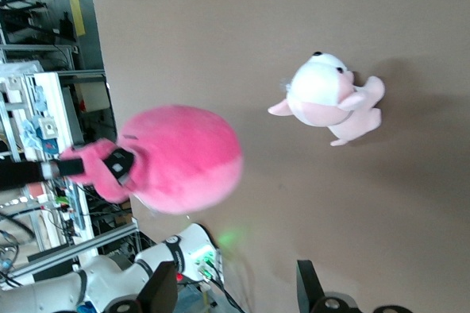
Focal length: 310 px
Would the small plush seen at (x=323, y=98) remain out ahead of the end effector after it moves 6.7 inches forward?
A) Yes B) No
A
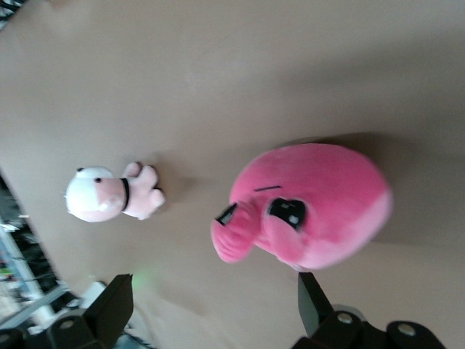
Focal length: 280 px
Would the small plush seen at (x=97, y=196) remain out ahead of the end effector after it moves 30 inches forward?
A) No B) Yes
A
